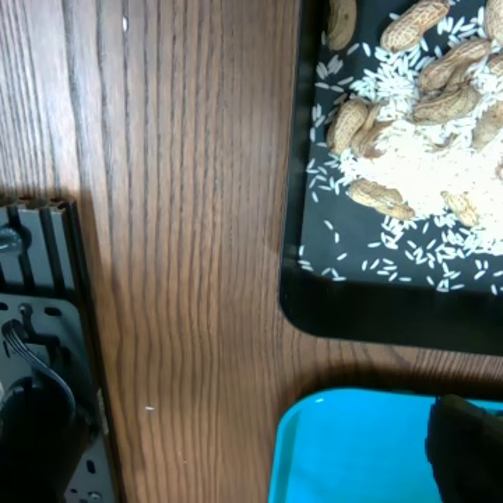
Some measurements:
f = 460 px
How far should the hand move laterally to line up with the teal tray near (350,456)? right: 97 mm
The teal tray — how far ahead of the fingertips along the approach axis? 154 mm
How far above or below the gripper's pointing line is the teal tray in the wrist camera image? down: 199 mm
